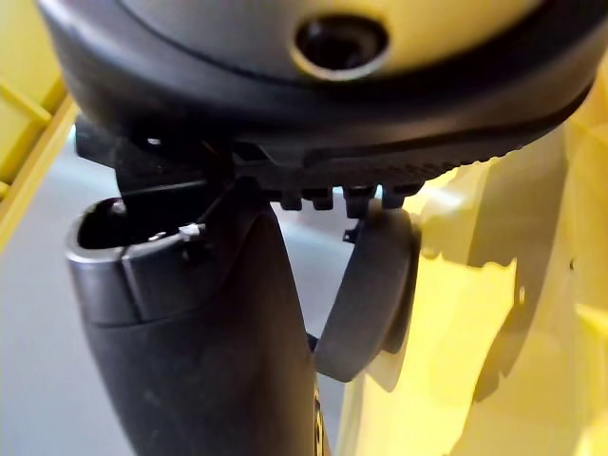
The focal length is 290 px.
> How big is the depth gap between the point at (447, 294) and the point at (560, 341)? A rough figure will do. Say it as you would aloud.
five centimetres
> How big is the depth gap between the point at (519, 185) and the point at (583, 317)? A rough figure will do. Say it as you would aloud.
three centimetres
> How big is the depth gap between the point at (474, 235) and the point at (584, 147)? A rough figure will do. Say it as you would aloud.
four centimetres
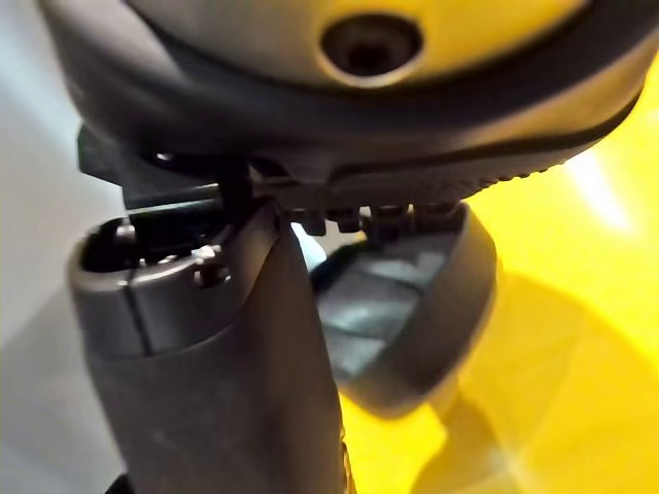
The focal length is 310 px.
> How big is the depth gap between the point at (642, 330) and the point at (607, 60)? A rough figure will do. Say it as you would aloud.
seven centimetres
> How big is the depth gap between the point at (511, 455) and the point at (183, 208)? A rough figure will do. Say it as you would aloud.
seven centimetres
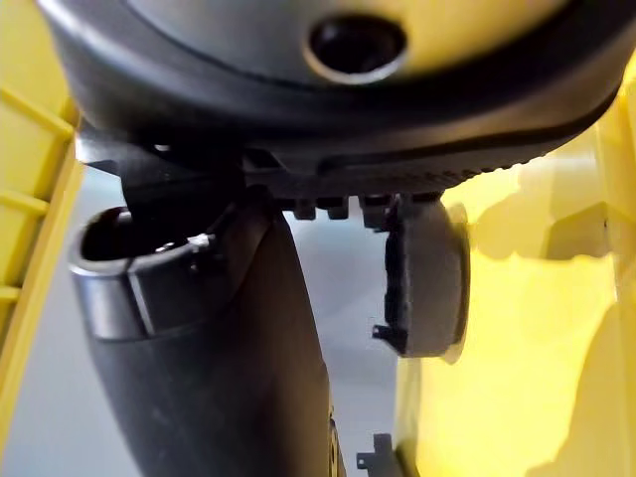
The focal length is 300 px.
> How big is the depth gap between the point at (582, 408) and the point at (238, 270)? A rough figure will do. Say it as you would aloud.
four centimetres
